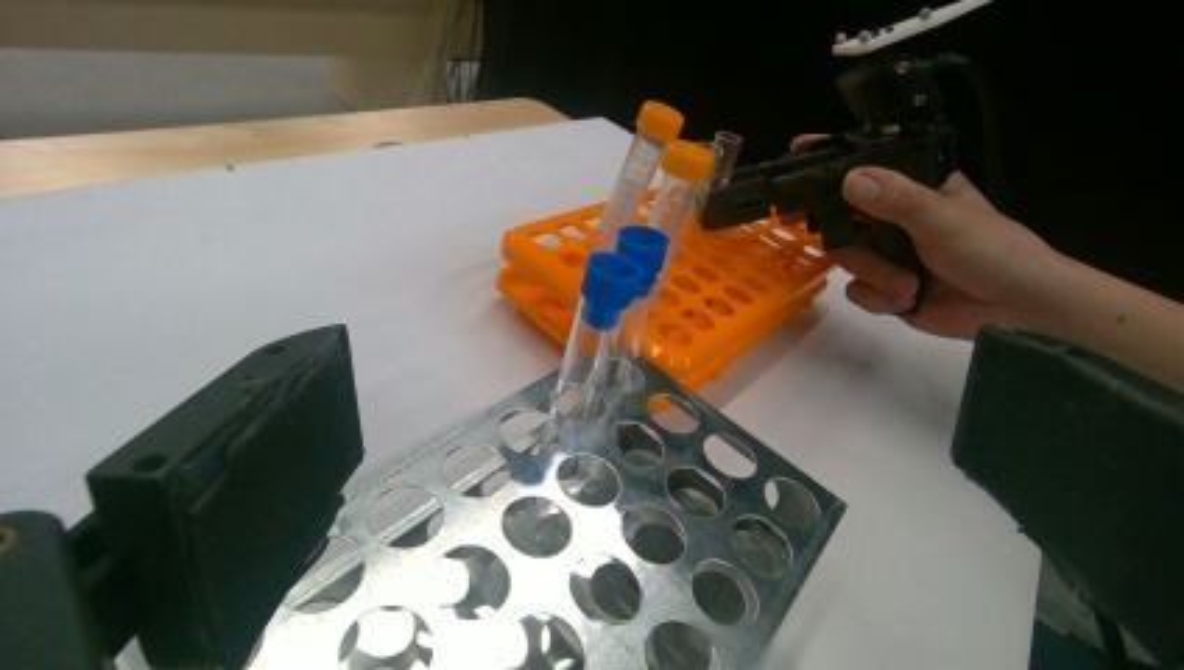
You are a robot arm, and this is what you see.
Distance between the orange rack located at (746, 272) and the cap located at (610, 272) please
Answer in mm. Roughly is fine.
206
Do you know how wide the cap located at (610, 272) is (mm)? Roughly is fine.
16
